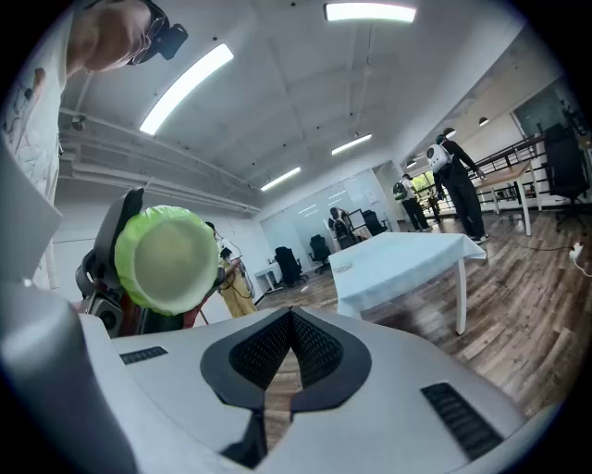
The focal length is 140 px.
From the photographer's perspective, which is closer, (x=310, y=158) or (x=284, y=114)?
(x=284, y=114)

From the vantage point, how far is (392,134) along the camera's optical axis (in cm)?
329.8

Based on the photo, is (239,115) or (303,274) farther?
(303,274)

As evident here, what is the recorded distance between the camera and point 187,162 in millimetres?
2349

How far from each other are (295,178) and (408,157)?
3.946 meters

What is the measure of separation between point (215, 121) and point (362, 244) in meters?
3.195

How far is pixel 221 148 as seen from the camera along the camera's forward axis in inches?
104.76

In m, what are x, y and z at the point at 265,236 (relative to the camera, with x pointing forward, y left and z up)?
(5.007, 1.061, -0.021)

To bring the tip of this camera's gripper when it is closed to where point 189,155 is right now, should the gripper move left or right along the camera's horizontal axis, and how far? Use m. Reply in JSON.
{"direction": "left", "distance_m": 1.829}

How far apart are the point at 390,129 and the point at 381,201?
2.366 metres

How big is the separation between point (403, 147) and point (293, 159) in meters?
3.504

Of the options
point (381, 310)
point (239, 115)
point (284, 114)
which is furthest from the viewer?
point (284, 114)

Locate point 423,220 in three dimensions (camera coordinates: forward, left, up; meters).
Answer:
(2.647, -3.095, 0.364)

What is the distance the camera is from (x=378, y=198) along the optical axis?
13.281 feet

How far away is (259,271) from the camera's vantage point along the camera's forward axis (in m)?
3.808

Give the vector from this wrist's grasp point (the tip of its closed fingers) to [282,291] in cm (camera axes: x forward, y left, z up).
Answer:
(356.1, 31.1, -145.7)

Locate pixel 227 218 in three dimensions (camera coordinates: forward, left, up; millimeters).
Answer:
(3705, 1890, 480)

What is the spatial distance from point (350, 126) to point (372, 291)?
445.5cm

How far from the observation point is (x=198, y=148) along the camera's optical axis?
2.313 m

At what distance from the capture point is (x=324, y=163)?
4.417 m

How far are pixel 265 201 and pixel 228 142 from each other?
254.3 centimetres

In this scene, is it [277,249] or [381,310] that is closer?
[381,310]

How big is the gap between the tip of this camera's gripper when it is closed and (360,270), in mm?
852

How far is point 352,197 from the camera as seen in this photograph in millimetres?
4256

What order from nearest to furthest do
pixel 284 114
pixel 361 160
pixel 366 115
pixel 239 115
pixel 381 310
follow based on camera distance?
pixel 381 310 → pixel 239 115 → pixel 284 114 → pixel 366 115 → pixel 361 160

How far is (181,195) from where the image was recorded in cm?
210.8

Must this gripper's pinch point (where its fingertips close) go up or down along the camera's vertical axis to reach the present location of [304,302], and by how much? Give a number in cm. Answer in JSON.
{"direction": "down", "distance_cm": 115.3}
